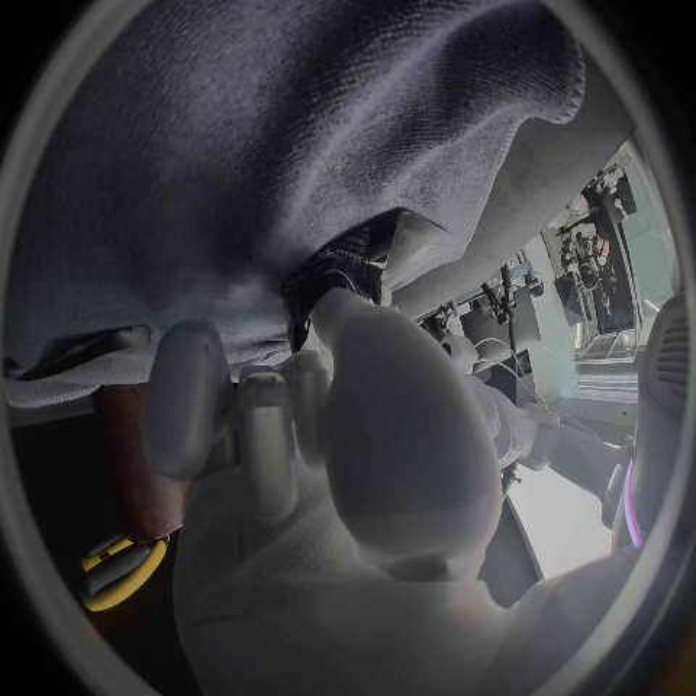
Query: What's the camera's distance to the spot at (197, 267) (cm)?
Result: I'd estimate 6.5 centimetres.
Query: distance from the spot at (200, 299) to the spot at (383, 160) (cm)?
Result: roughly 9.9 centimetres
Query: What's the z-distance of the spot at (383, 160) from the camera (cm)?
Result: Its depth is about 5.6 centimetres.
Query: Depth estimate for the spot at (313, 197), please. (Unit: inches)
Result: Close to 2.6 inches.
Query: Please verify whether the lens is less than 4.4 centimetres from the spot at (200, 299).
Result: no
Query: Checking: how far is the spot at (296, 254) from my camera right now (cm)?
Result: About 9.3 centimetres from the camera.
